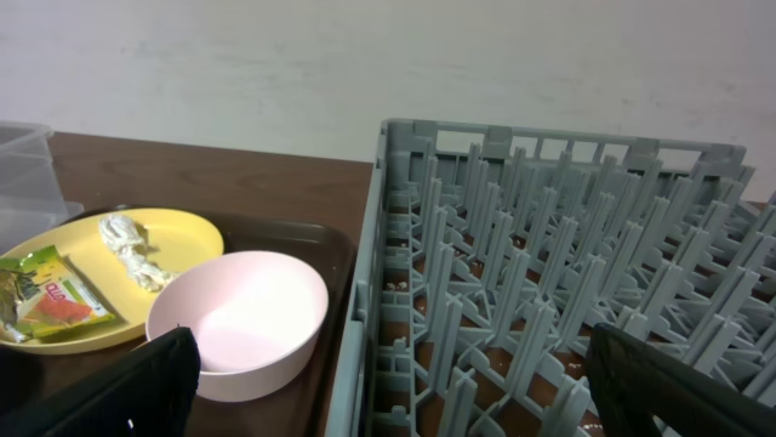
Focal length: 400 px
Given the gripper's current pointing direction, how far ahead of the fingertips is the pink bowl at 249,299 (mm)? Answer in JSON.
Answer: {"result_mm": 189}
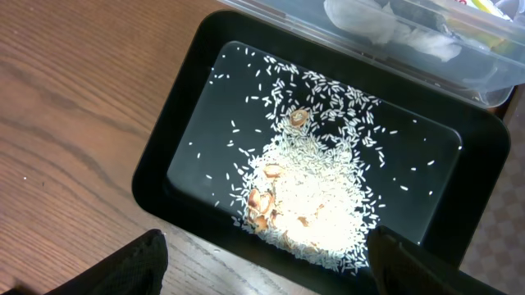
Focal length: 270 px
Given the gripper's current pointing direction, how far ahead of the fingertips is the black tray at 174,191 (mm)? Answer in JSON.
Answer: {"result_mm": 147}
